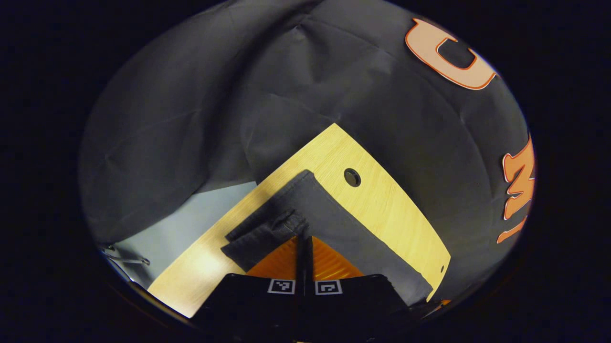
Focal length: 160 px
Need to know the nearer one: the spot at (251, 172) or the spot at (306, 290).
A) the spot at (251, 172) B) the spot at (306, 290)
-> B
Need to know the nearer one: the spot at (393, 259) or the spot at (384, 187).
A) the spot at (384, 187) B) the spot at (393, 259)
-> B
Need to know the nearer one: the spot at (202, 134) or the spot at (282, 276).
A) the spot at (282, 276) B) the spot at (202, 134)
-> A
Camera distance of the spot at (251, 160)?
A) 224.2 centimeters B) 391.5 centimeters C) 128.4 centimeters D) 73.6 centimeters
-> D
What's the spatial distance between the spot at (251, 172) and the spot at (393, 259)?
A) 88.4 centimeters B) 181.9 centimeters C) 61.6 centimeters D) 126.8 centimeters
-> A
